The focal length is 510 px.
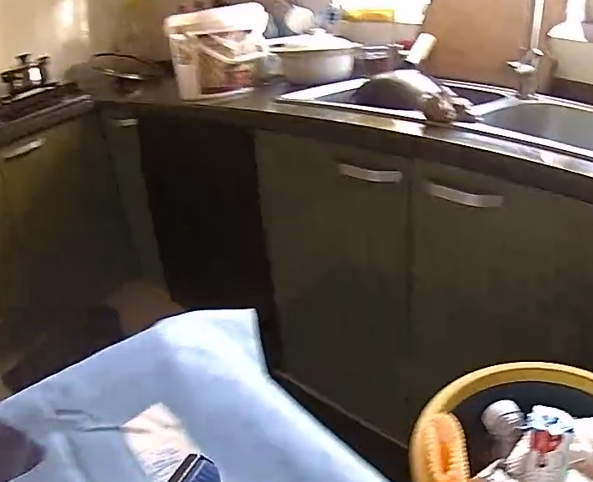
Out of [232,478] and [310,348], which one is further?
[310,348]

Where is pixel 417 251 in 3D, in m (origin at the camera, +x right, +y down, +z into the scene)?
(0.200, 0.016, 0.833)

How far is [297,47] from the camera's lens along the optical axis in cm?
123.2

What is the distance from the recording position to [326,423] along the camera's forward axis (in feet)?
3.91

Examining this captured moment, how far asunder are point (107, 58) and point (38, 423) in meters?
1.88

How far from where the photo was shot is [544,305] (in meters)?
0.68

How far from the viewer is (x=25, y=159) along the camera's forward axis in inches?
59.94

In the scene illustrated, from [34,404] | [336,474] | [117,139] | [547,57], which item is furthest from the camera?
[117,139]

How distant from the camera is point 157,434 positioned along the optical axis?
0.36m

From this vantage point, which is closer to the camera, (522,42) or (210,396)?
(210,396)

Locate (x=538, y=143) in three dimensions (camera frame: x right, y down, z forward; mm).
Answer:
(343, -153, 680)

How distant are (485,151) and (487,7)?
67.9 centimetres

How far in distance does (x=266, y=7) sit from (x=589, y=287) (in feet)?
4.77

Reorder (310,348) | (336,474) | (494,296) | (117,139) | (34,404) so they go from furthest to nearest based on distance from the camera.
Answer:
(117,139) → (310,348) → (494,296) → (34,404) → (336,474)

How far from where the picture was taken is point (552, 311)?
26.40 inches

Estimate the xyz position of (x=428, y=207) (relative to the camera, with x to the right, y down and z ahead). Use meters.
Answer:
(0.204, -0.055, 0.783)

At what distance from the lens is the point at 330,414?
1214 millimetres

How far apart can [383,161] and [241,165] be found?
411 millimetres

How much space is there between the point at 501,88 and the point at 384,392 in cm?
73.7

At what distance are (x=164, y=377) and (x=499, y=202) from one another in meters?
0.51

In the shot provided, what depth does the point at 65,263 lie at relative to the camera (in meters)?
1.72

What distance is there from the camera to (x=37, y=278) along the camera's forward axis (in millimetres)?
1658

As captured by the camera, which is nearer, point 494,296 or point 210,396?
point 210,396
